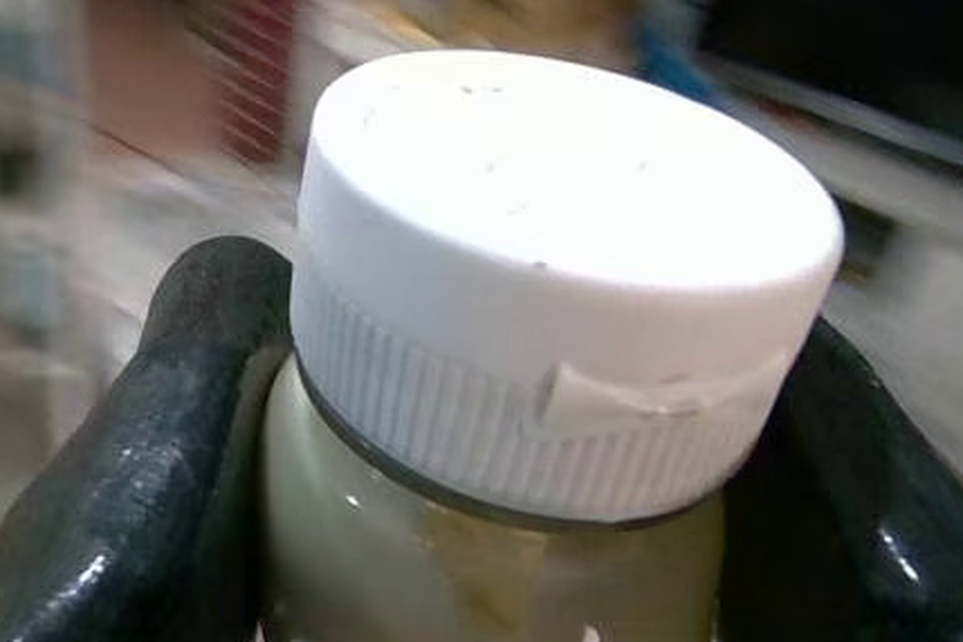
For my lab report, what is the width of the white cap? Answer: 1.4 inches.
